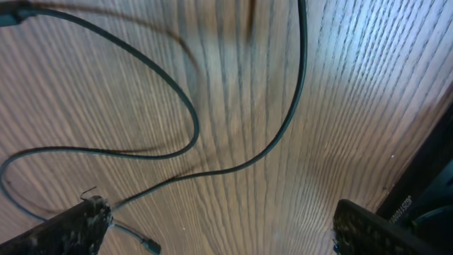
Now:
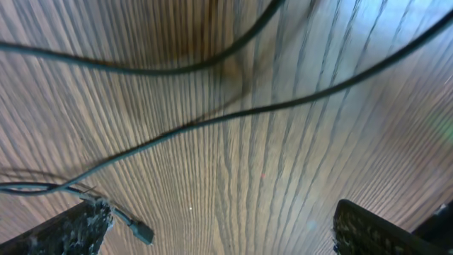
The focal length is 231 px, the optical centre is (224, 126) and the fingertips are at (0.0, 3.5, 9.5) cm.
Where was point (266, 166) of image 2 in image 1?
[228, 198]
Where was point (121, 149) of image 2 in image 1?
[132, 194]
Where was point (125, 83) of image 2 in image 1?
[131, 161]
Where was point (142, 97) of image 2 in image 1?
[142, 166]
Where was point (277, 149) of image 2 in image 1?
[233, 189]
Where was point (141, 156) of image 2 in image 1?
[145, 198]
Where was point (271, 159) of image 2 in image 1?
[231, 194]
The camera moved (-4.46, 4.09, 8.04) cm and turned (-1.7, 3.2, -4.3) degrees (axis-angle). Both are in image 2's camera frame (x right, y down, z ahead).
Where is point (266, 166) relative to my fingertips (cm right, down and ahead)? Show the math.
Match in image 1: (228, 198)
Lens distortion: small
Corrected for the turn = (228, 198) rotated by (1.7, -3.2, 4.3) degrees = (210, 190)
Shift in x = 210 − 266 = -56 px
Pixels from centre = 210 − 224 = -14 px
Depth = (focal length × move right − pixels from centre × move ahead) / shift = (231 × (-4.46) − (-14) × 8.04) / (-56) = (-1030.26 − (-112.56)) / (-56) = -917.7 / (-56) = 16.4 cm
Right of the camera = (x − centre x) × depth / focal length = (266 − 224) × 16.4 / 231 = 3.0 cm
Down from the camera = (y − centre y) × depth / focal length = (166 − 126) × 16.4 / 231 = 2.8 cm
Offset = (right, down, depth) − fingertips = (3.0, 2.8, 16.4) − (0.0, 3.5, 9.5) = (3.0, -0.7, 6.9) cm
Would closing now pinch that exact spot? no
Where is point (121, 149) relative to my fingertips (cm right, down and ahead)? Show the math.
Match in image 1: (132, 194)
Lens distortion: small
Corrected for the turn = (132, 194) rotated by (1.7, -3.2, 4.3) degrees = (113, 181)
Shift in y = 181 − 149 = 32 px
Pixels from centre = 181 − 126 = 55 px
Depth = (focal length × move down − pixels from centre × move ahead) / shift = (231 × 4.09 − 55 × 8.04) / 32 = (944.79 − 442.2) / 32 = 502.59 / 32 = 15.7 cm
Right of the camera = (x − centre x) × depth / focal length = (121 − 224) × 15.7 / 231 = -7.0 cm
Down from the camera = (y − centre y) × depth / focal length = (149 − 126) × 15.7 / 231 = 1.6 cm
Offset = (right, down, depth) − fingertips = (-7.0, 1.6, 15.7) − (0.0, 3.5, 9.5) = (-7.0, -1.9, 6.2) cm
Would closing now pinch that exact spot? no
